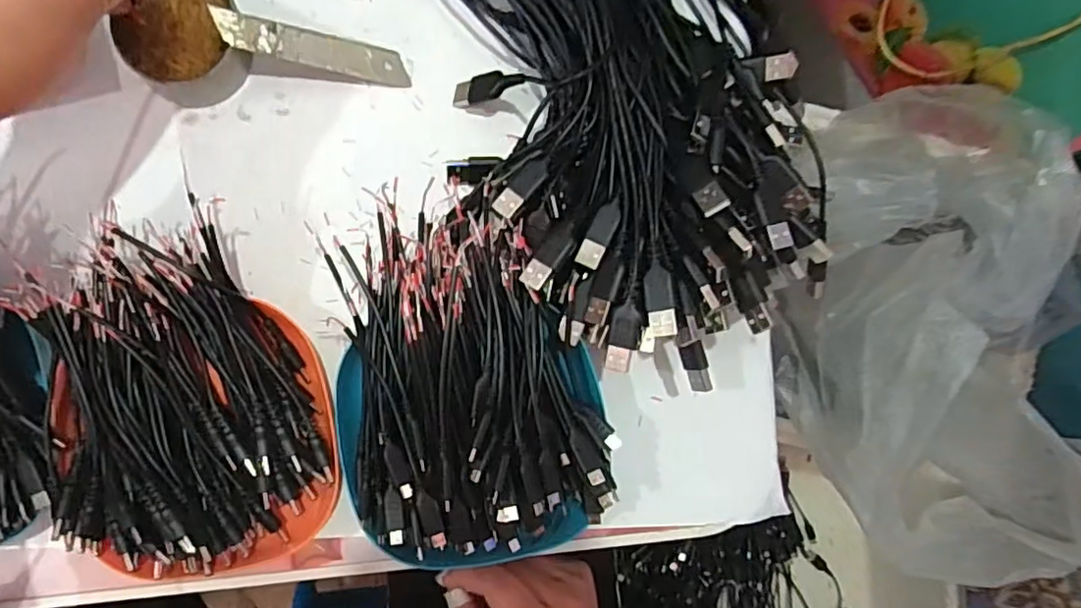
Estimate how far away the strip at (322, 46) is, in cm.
33.9
